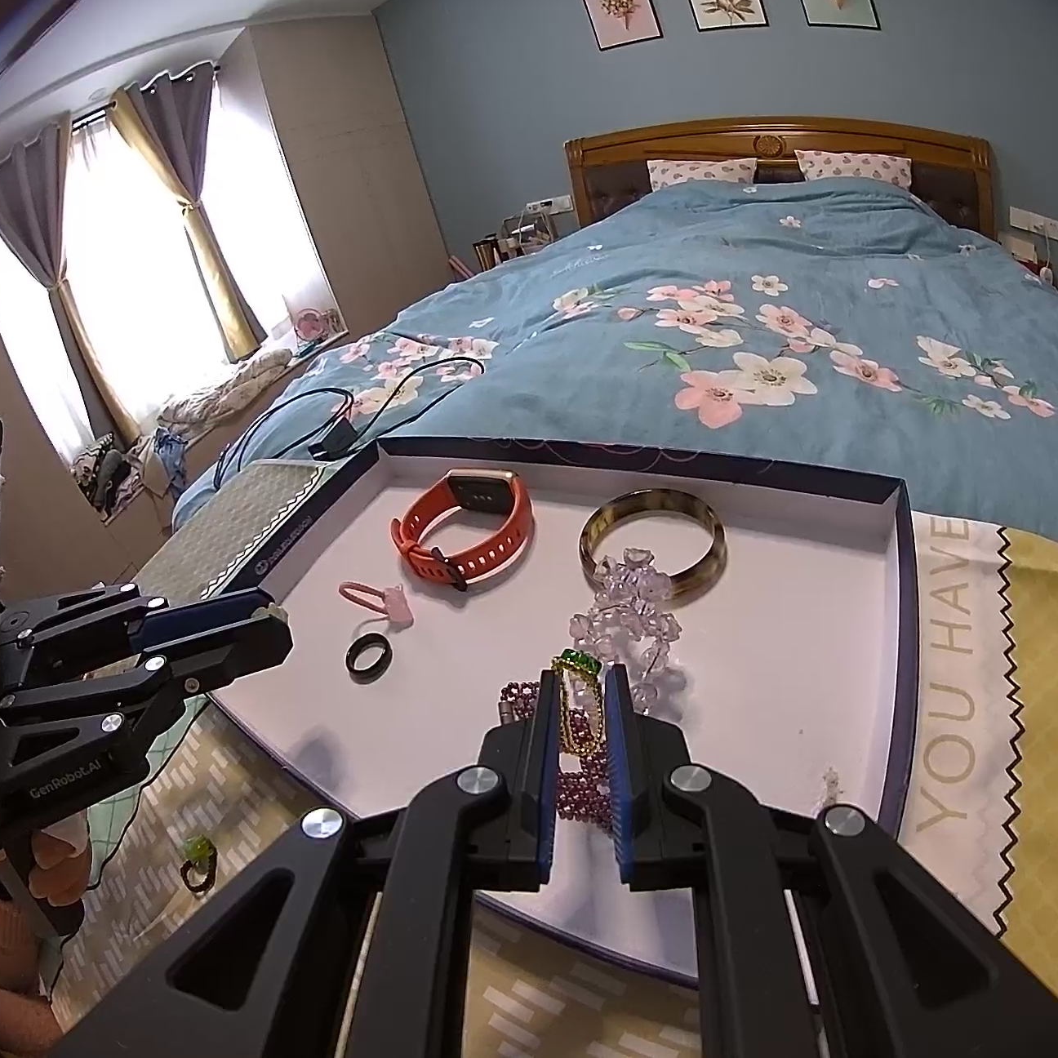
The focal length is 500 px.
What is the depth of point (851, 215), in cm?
110.2
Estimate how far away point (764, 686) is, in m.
0.160
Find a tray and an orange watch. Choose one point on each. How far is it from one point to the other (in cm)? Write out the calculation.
Tray: at (795, 658), depth ≈ 16.4 cm
Orange watch: at (500, 492), depth ≈ 24.2 cm
Gap in the image plane ≈ 13.3 cm
Depth gap = 24.2 - 16.4 = 7.8 cm
Distance = √(gap in the image plane² + depth gap²) = √(13.3² + 7.8²) = 15.4 cm
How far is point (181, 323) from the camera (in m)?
1.618
